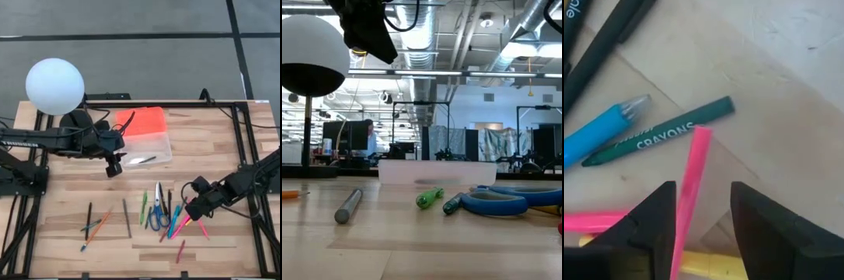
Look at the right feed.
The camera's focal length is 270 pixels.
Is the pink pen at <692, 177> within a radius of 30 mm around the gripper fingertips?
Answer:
Yes.
